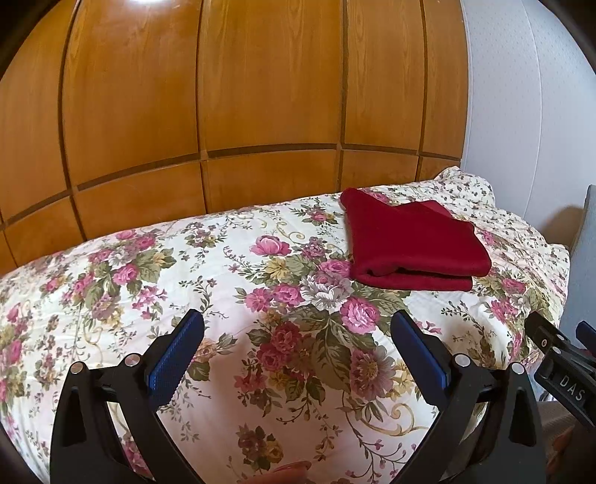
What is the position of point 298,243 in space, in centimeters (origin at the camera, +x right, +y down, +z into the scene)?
(0.0, -1.1, 39.7)

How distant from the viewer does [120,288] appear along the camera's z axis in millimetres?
279

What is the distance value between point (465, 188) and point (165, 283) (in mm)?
1007

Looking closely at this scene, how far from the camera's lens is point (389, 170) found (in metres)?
0.74

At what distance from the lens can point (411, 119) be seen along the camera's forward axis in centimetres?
66.5

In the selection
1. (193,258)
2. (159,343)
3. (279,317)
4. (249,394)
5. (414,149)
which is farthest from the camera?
(414,149)

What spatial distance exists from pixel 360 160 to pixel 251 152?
0.35 meters

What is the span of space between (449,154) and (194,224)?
3.504 ft

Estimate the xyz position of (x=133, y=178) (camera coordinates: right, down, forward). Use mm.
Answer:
(-404, -173, 436)

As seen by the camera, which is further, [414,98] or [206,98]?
[414,98]

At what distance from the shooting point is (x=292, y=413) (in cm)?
16.0

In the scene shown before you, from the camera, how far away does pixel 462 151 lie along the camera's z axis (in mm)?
865

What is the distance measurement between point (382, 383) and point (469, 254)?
0.22 meters

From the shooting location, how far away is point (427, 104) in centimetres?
65.5

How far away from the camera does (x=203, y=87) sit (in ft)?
1.32

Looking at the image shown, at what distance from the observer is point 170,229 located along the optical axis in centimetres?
44.8

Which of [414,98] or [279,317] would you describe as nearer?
[279,317]

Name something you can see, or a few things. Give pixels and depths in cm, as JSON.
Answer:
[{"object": "wooden panelled wardrobe", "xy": [223, 93], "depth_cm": 42.9}, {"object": "floral quilted bedspread", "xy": [223, 298], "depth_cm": 28.0}]
